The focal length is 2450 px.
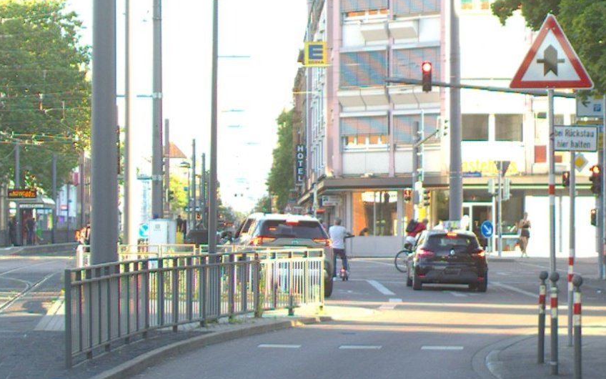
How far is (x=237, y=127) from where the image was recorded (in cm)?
3329

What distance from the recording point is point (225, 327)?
3160cm

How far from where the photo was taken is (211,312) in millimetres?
31347

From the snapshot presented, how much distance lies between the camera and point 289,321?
3365cm

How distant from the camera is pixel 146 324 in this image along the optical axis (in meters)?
27.5

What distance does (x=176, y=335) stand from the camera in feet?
98.0
